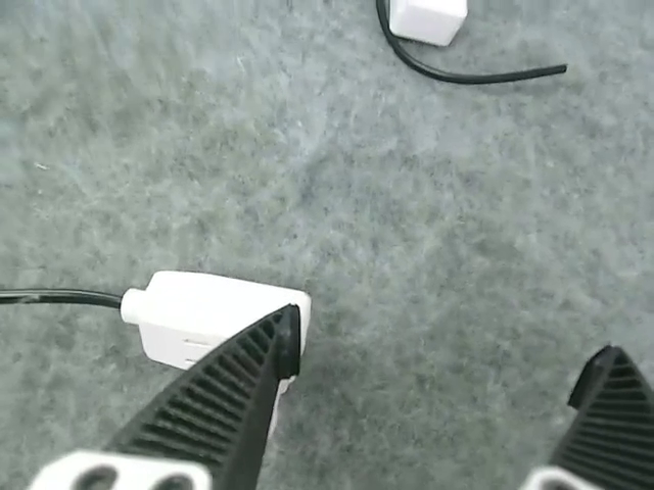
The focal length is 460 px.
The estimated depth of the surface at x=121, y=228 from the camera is 0.16 m.
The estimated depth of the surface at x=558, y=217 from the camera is 0.20 m.
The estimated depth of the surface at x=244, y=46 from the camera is 0.20 m.
